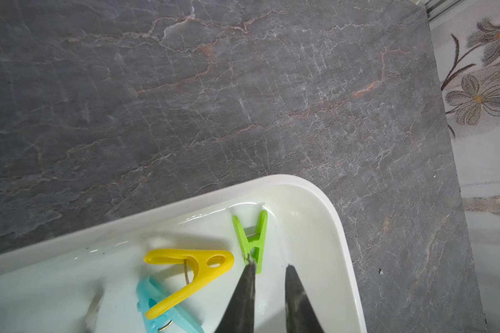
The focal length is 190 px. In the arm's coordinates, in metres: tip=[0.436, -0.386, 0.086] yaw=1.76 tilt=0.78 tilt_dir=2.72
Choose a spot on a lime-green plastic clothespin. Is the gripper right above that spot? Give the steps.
Lime-green plastic clothespin: pixel (251, 238)
Spot straight below the gripper: (229, 244)
Gap right in the image ≈ 0.016 m
Gap up in the image ≈ 0.004 m
Image right, in the arm's axes = (cos(yaw), sin(yaw)) = (cos(1.76), sin(1.76)) = (-0.188, 0.982)
Image up, in the arm's axes = (-sin(yaw), cos(yaw)) = (-0.982, -0.188)
Move = gap right × image right + gap up × image up = 0.016 × (-0.188, 0.982) + 0.004 × (-0.982, -0.188) = (-0.007, 0.015) m
Target = tip + move = (0.436, -0.386) + (-0.007, 0.015) = (0.429, -0.371) m
Distance to move = √((-0.007)² + 0.015²) = 0.017 m
Lined up (within 0.02 m)? 0.017 < 0.02, so yes
